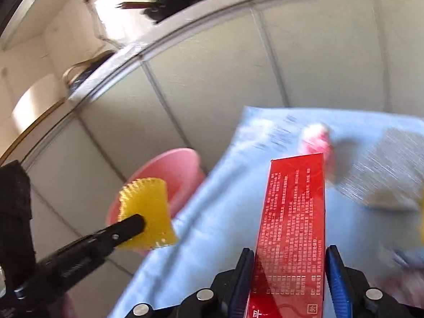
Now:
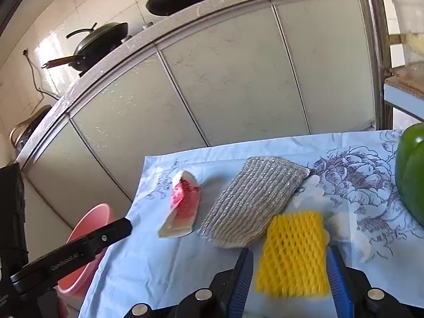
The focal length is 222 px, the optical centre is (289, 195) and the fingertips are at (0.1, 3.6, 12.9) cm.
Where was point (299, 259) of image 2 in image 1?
out of view
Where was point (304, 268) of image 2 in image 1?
out of view
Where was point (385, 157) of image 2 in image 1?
out of view
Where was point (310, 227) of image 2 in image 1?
out of view
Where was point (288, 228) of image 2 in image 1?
out of view
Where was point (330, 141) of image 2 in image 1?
out of view
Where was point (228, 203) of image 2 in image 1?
[377, 166]
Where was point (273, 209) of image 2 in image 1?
[421, 179]
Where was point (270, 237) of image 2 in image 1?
out of view
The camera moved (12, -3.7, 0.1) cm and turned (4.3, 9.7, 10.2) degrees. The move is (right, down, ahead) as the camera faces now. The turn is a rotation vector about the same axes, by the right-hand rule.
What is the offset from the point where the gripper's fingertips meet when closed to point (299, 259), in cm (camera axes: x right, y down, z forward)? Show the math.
Same point in image 1: out of view, so can't triangulate
Estimated depth: about 17.6 cm
Right of the camera = (x - centre x) * depth / focal length = (299 - 289) * 17.6 / 222 = 0.8 cm
Down from the camera = (y - centre y) * depth / focal length = (259 - 195) * 17.6 / 222 = 5.1 cm
Offset = (right, down, depth) - fingertips = (0.8, 5.1, 17.6) - (0.1, 3.6, 12.9) = (0.7, 1.5, 4.7) cm
Is that point where the fingertips would close? no
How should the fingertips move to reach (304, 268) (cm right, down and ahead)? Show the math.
Same point in image 1: out of view, so can't triangulate
Estimated depth: about 17.0 cm
Right of the camera: about 1.2 cm
Down from the camera: about 5.8 cm
Offset = (right, down, depth) - fingertips = (1.2, 5.8, 17.0) - (0.1, 3.6, 12.9) = (1.1, 2.2, 4.1) cm
Is that point where the fingertips would close? no
